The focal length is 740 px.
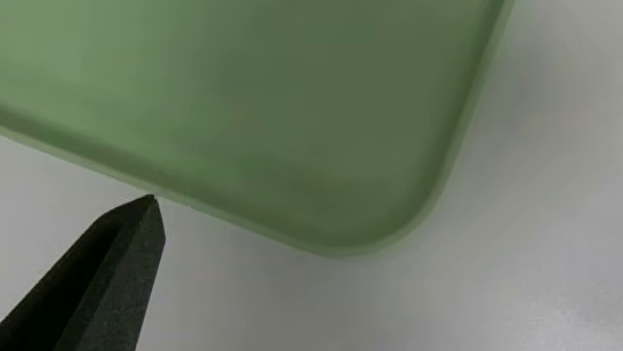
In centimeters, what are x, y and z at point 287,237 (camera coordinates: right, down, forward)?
(-0.8, 2.1, 24.9)

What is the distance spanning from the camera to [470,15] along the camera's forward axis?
23.9cm

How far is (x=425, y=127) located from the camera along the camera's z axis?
0.24 metres

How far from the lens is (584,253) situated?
234mm

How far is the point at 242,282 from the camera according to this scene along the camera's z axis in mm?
253

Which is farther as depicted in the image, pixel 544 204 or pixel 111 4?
pixel 111 4

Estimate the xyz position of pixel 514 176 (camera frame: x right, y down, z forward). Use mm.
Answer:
(66, 0, 238)

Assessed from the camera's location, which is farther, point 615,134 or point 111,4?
point 111,4

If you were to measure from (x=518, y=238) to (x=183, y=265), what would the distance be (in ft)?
0.37

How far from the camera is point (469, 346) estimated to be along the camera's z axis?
0.24 m

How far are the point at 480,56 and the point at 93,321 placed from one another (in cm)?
17.7

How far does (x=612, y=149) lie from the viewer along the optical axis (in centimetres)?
23.2

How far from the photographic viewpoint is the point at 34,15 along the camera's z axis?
0.26 m

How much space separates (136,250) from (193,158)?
0.476ft

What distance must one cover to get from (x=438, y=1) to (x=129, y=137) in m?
0.11

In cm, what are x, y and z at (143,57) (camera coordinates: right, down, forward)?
(-5.5, -3.8, 25.6)

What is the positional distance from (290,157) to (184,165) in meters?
0.04

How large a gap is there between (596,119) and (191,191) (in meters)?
0.14

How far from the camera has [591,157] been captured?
0.23m

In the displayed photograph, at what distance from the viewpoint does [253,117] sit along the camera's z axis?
251 millimetres
